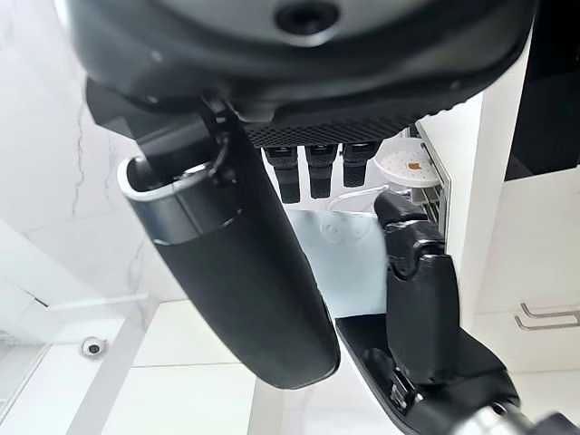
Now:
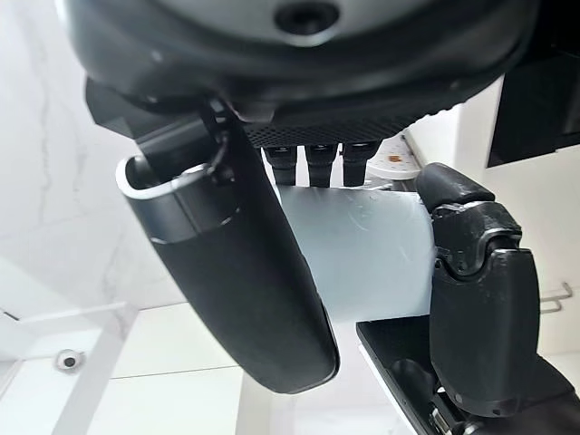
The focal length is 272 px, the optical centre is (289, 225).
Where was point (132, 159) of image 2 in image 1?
on the gripper
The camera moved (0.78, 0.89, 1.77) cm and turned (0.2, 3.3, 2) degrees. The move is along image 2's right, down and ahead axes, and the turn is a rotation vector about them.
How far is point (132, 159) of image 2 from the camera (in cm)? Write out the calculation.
Same point in image 1: it moves with the camera, so can't triangulate
Depth by eye ≈ 5.8 cm
